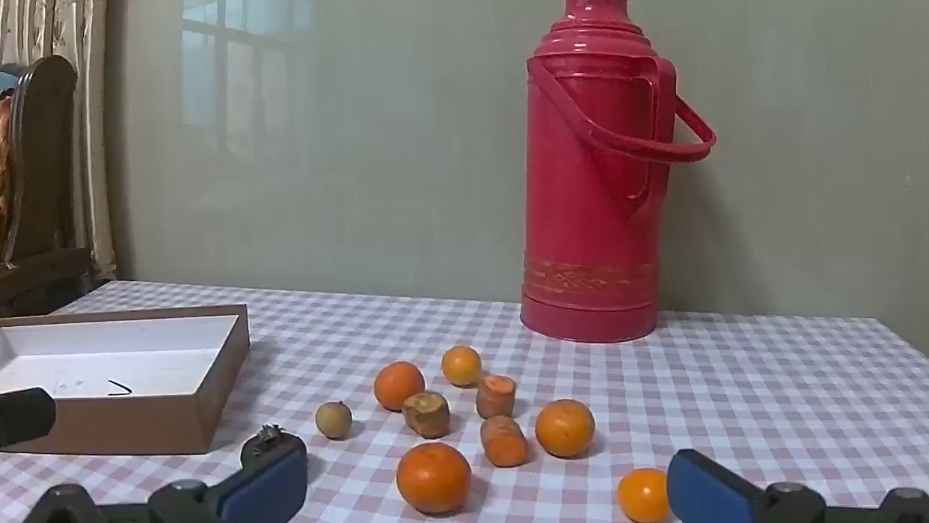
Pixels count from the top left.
Range to the tall red thermos jug?
A. 49.9 cm
B. 27.2 cm
C. 91.6 cm
D. 168.0 cm
A. 49.9 cm
To pick up the small orange at 567,422, how wide is it across?
A. 3.9 cm
B. 1.0 cm
C. 7.5 cm
D. 2.0 cm
A. 3.9 cm
Tell me how far into the scene the small orange at 567,422 sits, measured from the camera.
A. 161.8 cm
B. 35.6 cm
C. 75.9 cm
D. 344.9 cm
B. 35.6 cm
